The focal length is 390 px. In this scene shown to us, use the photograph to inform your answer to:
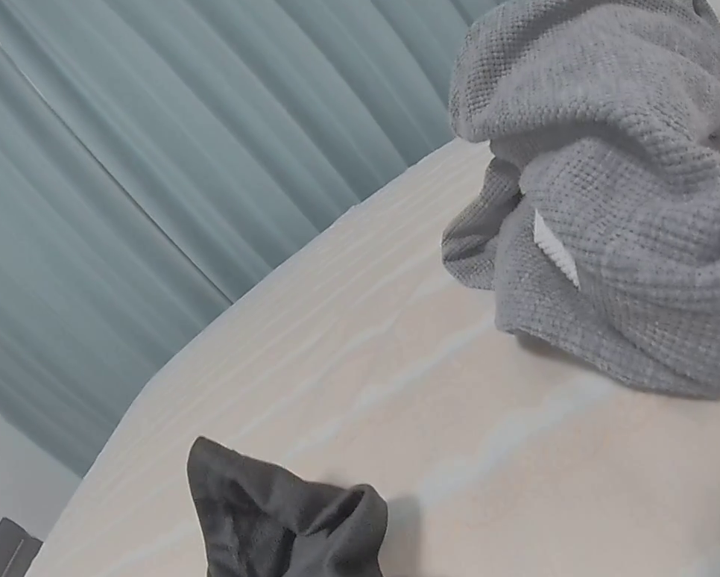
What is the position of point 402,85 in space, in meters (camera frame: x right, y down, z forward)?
(0.125, -0.643, 1.201)

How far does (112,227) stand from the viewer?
1.35 metres

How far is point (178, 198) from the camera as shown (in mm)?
1326

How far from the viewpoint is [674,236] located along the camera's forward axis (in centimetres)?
8.1

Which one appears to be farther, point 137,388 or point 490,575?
point 137,388

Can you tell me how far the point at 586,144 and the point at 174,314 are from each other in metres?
1.59

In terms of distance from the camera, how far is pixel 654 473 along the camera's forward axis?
7.7cm

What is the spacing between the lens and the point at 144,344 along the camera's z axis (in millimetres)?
1526

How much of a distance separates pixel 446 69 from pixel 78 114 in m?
1.24

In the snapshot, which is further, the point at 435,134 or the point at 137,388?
the point at 137,388

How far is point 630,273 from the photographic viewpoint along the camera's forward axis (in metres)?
0.09

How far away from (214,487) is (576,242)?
148 millimetres

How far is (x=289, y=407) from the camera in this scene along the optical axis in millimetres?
256

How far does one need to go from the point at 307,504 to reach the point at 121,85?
1.54 meters

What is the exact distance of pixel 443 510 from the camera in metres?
0.11

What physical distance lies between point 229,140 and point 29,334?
1.30 m

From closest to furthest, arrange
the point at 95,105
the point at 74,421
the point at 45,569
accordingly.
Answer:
the point at 45,569 → the point at 95,105 → the point at 74,421

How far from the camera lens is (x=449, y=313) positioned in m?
0.22

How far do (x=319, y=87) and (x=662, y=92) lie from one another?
1.26 m

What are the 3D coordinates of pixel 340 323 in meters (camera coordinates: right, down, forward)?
(-0.017, 0.029, 0.328)

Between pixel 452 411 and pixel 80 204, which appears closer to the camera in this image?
pixel 452 411

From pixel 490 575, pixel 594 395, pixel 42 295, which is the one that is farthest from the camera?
pixel 42 295

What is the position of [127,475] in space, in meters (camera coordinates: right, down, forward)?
(-0.326, 0.235, 0.442)
